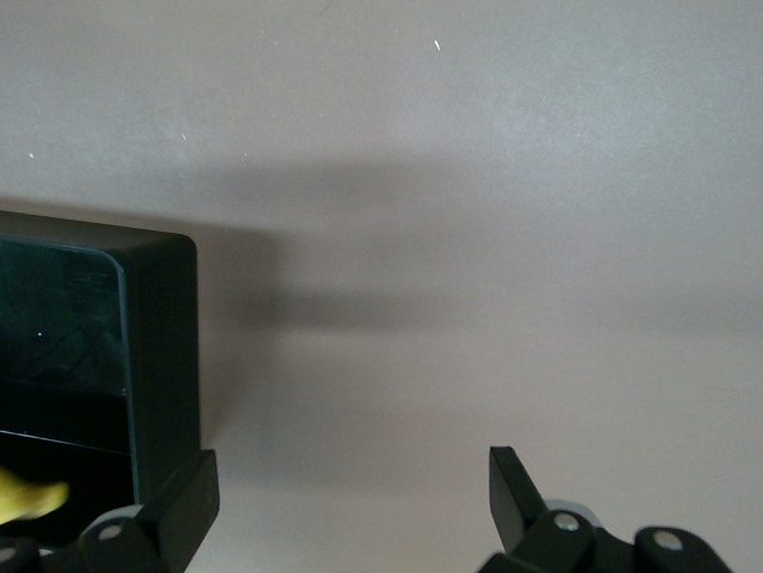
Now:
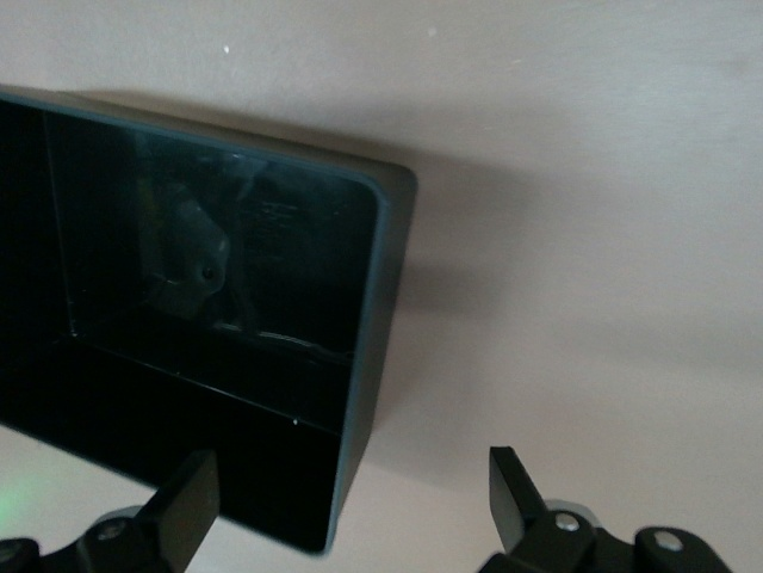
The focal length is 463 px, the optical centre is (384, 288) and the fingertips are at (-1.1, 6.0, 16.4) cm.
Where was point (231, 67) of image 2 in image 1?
[37, 169]
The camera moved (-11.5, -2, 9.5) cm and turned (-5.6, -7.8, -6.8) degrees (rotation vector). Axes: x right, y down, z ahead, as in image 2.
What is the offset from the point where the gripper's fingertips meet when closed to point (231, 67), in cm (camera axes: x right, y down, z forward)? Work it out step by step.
Match in image 1: (37, 169)
Lens distortion: small
Without the rotation = (37, 169) rotated by (5.6, 7.8, 6.8) degrees = (135, 97)
Disparity in x = 135 - 231 = -96 px
Pixels from centre = 135 - 384 = -249 px
Depth = (focal length * move right - pixels from centre * move ahead) / disparity = (463 * (-11.5) - (-249) * 9.5) / (-96) = (-5324.5 - (-2365.5)) / (-96) = -2959 / (-96) = 30.8 cm
Right of the camera ≈ -10.2 cm
Down from the camera ≈ -14.8 cm
From the fingertips = (right, down, depth) - fingertips = (-10.2, -14.8, 30.8) - (-1.1, 6.0, 16.4) = (-9.1, -20.8, 14.4) cm
Is that point where the fingertips would close? no
